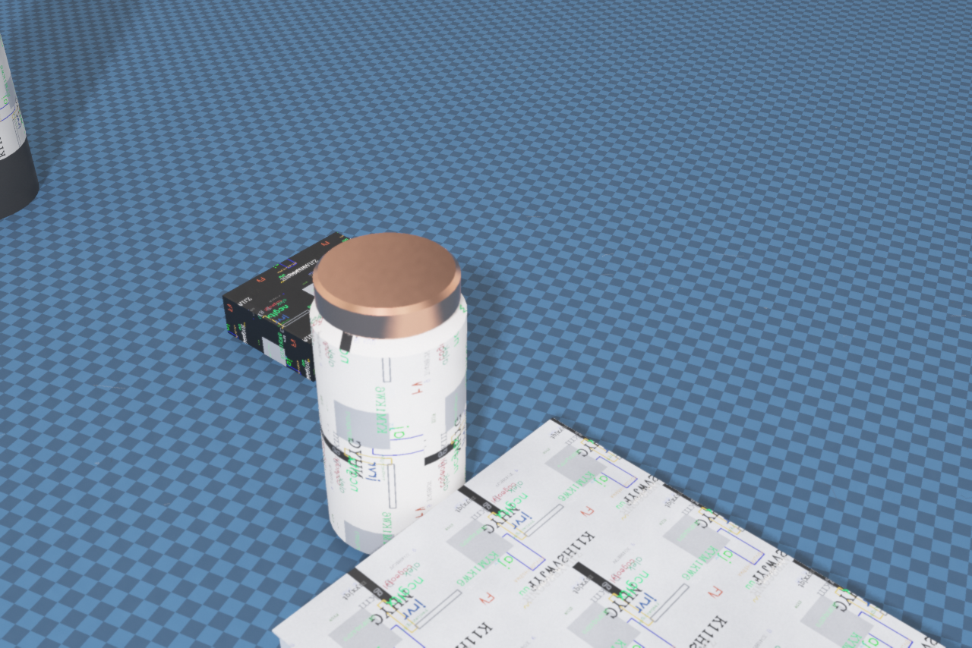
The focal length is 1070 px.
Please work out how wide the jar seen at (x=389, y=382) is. approximately 6.1 cm
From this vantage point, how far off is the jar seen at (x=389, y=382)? approximately 41.8 cm
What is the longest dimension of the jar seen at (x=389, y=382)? approximately 12.8 cm
